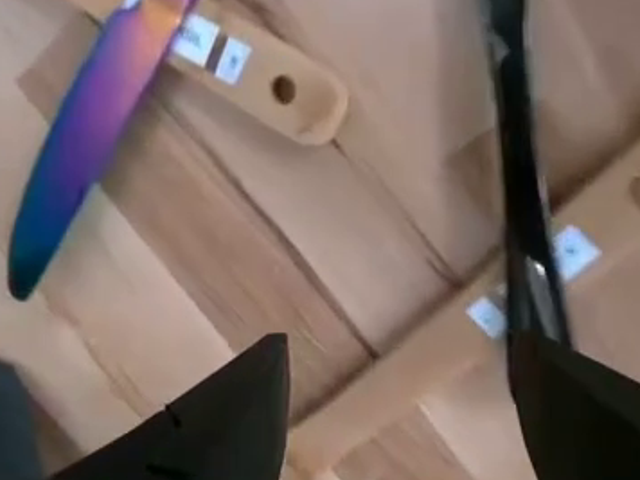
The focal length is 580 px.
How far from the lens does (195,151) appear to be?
19.1 centimetres

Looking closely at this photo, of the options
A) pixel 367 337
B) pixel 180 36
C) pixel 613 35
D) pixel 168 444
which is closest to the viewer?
pixel 168 444

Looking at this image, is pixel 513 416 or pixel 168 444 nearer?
pixel 168 444

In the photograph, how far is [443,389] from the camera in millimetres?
197

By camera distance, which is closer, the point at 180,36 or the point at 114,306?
the point at 180,36

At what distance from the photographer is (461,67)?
0.164 meters

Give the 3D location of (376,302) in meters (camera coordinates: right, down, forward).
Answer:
(0.019, 0.021, 0.192)

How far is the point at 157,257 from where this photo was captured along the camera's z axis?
206mm

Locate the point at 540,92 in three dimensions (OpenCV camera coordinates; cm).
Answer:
(6.2, -4.1, 16.1)

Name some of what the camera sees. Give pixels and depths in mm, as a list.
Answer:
- slim black utensil (504, 130): 163 mm

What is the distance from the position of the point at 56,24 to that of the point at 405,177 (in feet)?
0.391

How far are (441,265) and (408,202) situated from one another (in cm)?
2.3

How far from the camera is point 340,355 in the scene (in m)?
0.201

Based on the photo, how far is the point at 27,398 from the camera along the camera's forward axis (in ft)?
0.796

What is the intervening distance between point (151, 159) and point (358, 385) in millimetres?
103

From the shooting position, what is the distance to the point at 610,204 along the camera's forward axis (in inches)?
6.41

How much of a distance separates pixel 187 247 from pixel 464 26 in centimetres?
11.3

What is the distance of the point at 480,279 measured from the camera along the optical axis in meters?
0.179
